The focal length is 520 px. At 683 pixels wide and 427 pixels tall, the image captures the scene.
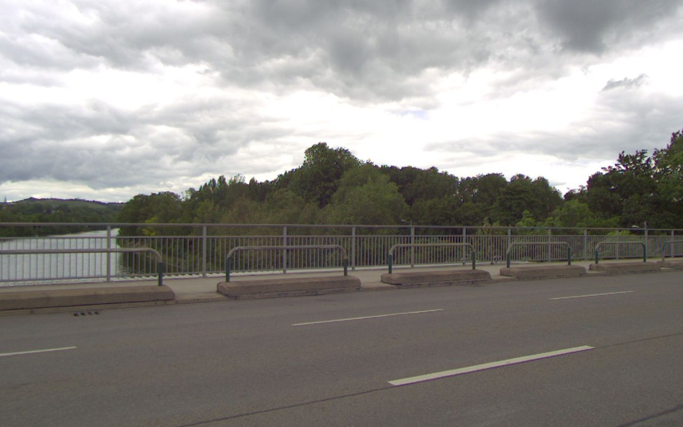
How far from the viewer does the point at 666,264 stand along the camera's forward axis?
64.2ft

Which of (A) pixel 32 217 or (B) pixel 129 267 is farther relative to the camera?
(B) pixel 129 267

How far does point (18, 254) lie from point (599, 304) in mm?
11529

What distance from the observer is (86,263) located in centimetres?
1169

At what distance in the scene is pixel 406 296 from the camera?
10066 millimetres

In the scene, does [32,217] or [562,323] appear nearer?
[562,323]

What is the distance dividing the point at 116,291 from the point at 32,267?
3252mm

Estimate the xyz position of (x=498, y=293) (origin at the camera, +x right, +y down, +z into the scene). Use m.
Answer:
(3.13, 1.54, 10.61)

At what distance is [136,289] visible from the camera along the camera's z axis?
9.42 meters

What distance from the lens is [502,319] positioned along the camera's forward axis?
7.70 m

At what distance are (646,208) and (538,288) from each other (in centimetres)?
7518

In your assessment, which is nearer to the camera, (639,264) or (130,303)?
(130,303)

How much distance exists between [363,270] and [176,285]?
535 cm

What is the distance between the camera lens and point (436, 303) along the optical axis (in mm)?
9290

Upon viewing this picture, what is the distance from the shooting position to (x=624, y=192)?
66.7 m

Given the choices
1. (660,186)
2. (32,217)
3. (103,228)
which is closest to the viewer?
(32,217)

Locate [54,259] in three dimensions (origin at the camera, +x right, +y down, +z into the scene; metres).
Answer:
(-6.38, 0.99, 11.37)

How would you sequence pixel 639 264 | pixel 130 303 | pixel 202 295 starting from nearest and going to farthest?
pixel 130 303 < pixel 202 295 < pixel 639 264

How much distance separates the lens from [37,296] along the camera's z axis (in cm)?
859

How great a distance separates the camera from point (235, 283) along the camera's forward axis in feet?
34.3

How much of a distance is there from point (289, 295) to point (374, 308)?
232cm

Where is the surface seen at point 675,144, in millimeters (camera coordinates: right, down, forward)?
(42794, -8493, 69227)

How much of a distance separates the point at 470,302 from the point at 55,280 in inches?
333
